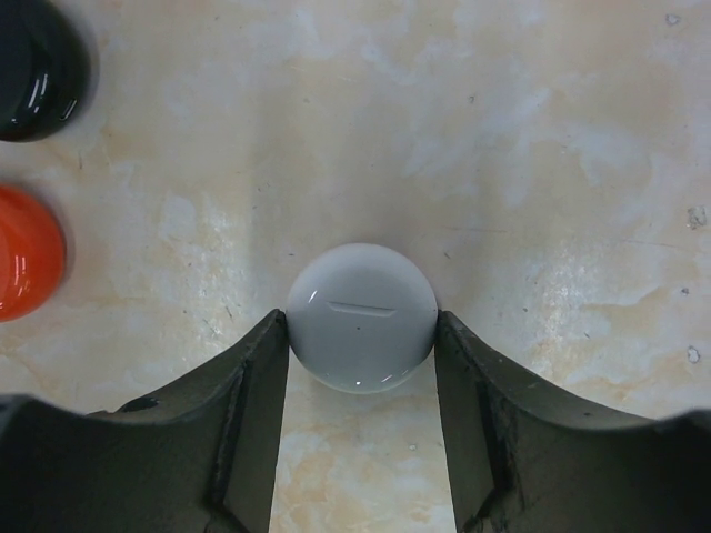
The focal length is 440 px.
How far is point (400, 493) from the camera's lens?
16.4cm

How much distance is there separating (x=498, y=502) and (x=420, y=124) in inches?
4.39

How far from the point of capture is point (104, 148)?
15.3 cm

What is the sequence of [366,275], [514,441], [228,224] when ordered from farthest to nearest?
[228,224] → [366,275] → [514,441]

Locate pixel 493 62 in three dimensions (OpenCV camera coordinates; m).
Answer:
(0.043, -0.066, 0.138)

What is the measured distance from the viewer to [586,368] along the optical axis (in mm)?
150

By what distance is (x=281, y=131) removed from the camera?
0.147 metres

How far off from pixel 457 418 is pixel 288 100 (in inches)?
4.40

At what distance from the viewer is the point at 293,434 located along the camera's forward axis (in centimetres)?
16.4

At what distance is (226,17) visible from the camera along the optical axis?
14.3cm

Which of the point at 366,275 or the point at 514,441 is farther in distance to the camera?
the point at 366,275

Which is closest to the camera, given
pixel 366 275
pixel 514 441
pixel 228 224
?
pixel 514 441

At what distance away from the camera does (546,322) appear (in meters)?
0.149

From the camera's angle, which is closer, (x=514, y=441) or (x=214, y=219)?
(x=514, y=441)

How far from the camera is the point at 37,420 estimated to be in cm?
3.6

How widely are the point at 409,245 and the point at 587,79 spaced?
7.7cm

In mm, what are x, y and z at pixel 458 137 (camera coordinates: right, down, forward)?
(32, -43, 143)

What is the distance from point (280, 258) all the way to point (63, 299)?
0.087 m

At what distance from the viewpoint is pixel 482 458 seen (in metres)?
0.081

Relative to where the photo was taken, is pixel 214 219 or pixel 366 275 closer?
pixel 366 275

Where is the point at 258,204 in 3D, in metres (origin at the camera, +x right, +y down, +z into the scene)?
(-0.036, -0.022, 0.152)

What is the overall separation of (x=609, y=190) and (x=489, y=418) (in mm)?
100

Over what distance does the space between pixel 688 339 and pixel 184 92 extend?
191 mm
